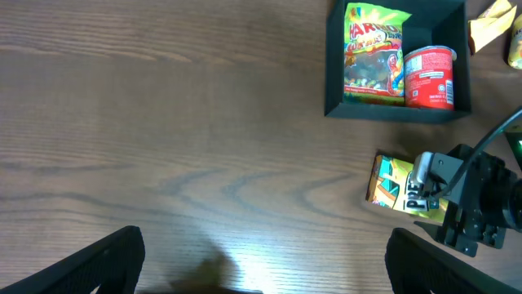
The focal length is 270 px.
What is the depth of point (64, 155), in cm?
42.8
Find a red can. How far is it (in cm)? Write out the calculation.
Pixel: (428, 61)
Edges: (427, 107), (431, 46)
Size in the image = sqrt((431 - 427)**2 + (107 - 46)**2) = 61 px
Real size ~ 9.4 cm
Distance = focal length * real size / size in the image = 270 * 9.4 / 61 = 41.6 cm
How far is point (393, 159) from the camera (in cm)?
41.8
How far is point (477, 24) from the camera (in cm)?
45.5
